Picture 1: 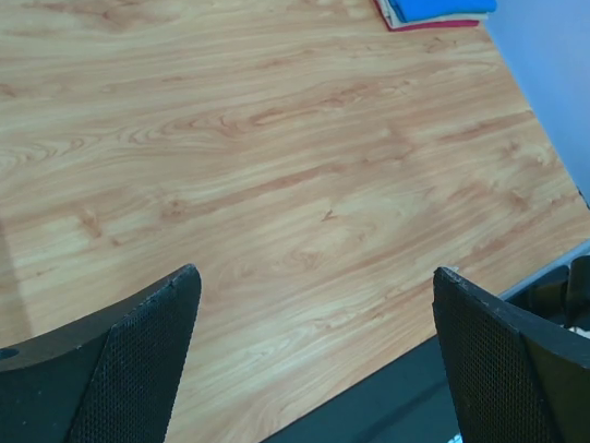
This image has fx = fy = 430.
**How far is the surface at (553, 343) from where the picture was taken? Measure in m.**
0.080

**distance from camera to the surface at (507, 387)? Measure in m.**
0.088

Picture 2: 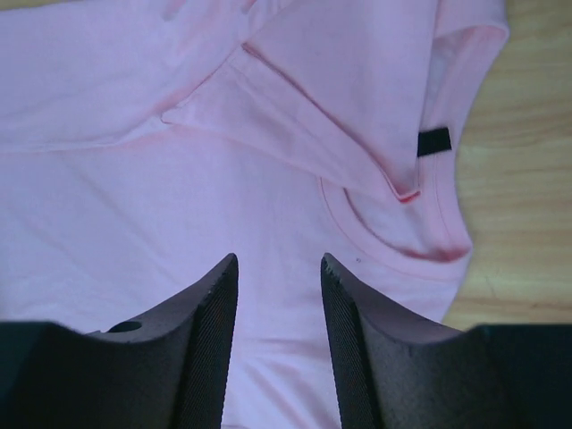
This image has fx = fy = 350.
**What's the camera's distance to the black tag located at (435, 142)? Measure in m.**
0.228

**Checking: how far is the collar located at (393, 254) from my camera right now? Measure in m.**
0.256

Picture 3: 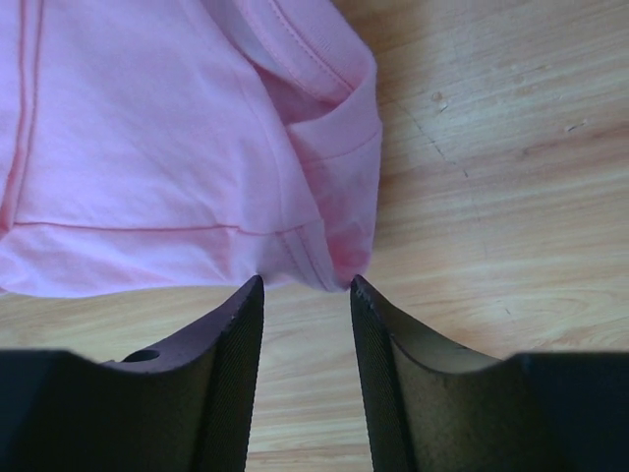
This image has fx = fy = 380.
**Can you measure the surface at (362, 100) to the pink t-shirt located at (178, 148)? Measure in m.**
0.068

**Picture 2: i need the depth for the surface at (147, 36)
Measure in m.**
0.252

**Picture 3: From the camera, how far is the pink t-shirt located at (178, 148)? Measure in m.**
0.138

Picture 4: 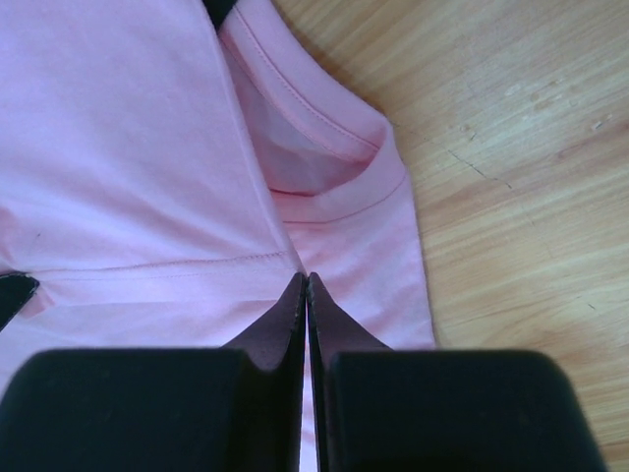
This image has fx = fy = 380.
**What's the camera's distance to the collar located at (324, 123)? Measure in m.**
0.149

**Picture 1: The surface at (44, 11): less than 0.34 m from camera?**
No

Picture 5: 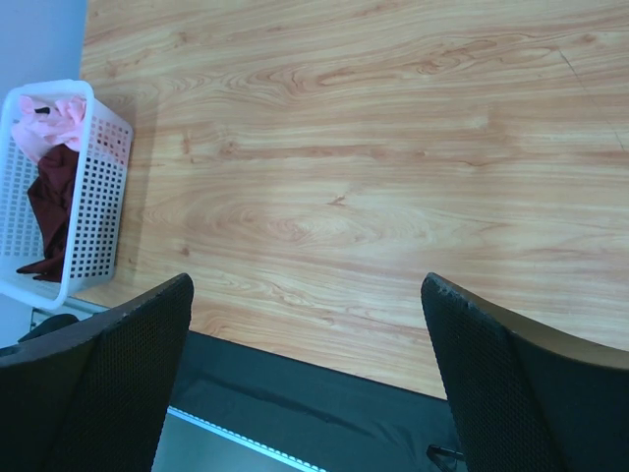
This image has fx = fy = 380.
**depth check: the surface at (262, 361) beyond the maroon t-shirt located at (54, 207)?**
No

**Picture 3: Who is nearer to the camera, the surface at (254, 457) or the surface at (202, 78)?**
surface at (202, 78)

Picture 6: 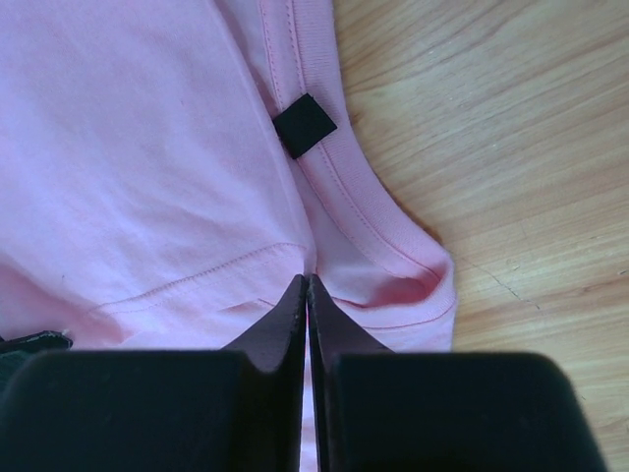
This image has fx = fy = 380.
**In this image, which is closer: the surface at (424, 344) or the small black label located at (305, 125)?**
small black label located at (305, 125)

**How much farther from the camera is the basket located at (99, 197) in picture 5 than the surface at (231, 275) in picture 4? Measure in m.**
0.402

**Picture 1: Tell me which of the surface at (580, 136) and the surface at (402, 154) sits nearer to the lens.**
surface at (402, 154)

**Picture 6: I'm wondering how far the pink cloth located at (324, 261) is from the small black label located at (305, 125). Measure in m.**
0.058

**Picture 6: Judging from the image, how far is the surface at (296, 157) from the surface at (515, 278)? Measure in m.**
0.109

